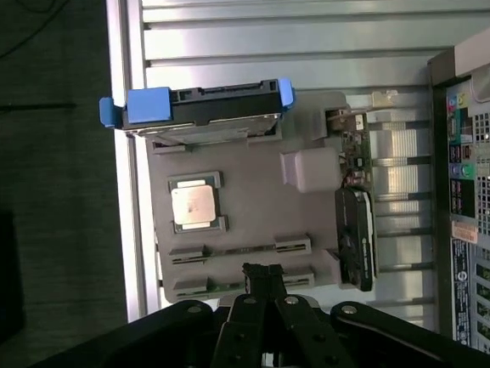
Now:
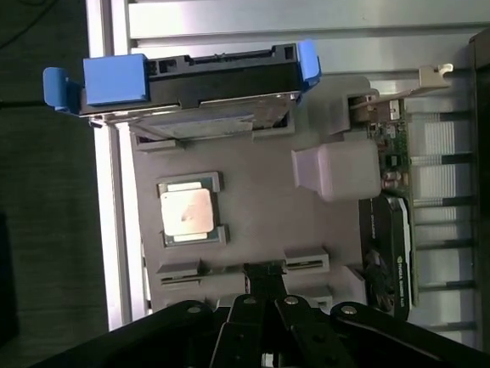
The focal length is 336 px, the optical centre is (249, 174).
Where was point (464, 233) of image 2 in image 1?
[425, 222]
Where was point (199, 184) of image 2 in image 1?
[203, 181]
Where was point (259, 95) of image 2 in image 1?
[251, 116]
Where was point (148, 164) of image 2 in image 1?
[160, 165]
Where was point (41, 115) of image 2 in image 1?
[46, 117]
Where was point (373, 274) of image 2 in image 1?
[345, 255]
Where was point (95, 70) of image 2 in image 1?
[135, 99]
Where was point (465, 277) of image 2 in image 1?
[426, 259]
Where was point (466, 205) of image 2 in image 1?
[427, 199]
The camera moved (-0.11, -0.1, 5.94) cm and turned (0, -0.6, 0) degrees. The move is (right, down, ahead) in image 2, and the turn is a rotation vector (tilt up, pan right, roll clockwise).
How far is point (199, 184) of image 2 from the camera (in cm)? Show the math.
Match in image 1: (203, 181)
Lens distortion: small
With the camera's turn undone = (203, 181) rotated by (0, 0.6, 0) degrees = (207, 181)
Shift in x = 207 - 199 = 8 px, too small to triangulate
Depth by eye ≈ 28.5 cm
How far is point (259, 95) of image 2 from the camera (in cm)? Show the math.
Match in image 1: (251, 116)
Lens distortion: small
With the camera's turn undone = (251, 116) rotated by (0, 0.6, 0) degrees = (255, 116)
Shift in y = 116 - 95 = 21 px
Pixels from centre = 116 - 174 = -58 px
Depth = (focal length · move down - pixels from centre · move ahead) / shift = (336 · (-0.1) - (-58) · 5.94) / 21 = (-33.6 - (-344.52)) / 21 = 310.92 / 21 = 14.8 cm
